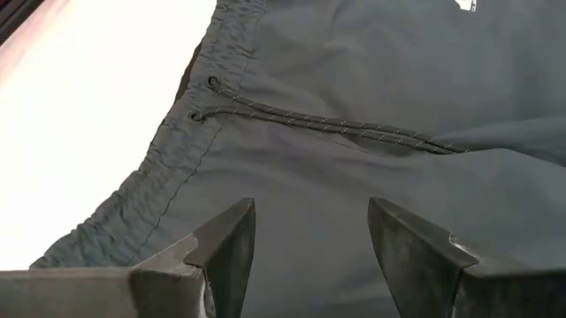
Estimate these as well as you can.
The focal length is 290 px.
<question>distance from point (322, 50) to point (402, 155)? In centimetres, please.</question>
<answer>About 13.8 centimetres, straight-line.</answer>
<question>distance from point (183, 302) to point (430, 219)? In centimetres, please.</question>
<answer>About 22.8 centimetres, straight-line.</answer>
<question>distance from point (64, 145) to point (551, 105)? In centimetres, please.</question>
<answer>About 46.8 centimetres, straight-line.</answer>
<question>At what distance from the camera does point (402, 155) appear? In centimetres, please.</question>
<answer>Approximately 25.2 centimetres.</answer>
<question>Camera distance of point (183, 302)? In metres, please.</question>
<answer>Depth: 0.049 metres.</answer>
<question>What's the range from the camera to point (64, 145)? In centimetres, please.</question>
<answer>Depth: 26.8 centimetres.</answer>
